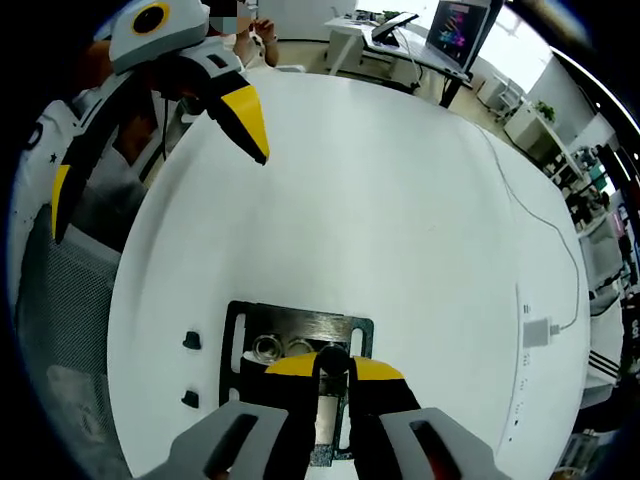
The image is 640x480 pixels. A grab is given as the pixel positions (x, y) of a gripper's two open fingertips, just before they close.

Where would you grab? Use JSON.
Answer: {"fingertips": [[189, 410], [198, 385]]}

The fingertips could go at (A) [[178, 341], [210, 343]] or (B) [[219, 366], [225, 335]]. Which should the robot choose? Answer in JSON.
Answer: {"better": "A", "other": "misses"}

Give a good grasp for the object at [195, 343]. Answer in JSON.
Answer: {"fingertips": [[172, 338], [218, 343]]}

